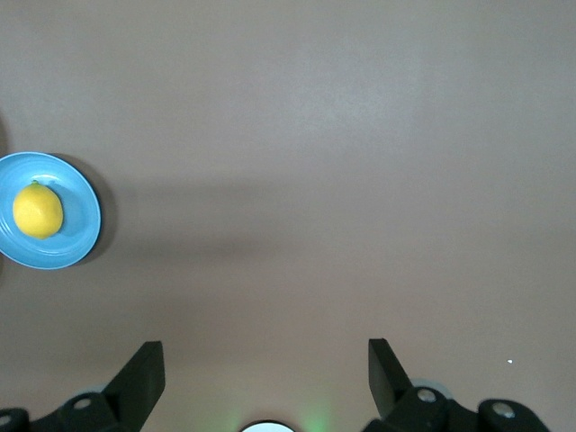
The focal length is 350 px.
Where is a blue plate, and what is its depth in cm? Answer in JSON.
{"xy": [63, 249], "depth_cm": 59.6}
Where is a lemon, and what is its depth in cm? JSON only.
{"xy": [37, 209], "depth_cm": 53.0}
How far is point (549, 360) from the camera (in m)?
0.678
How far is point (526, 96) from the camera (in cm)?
56.6
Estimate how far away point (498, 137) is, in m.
0.579
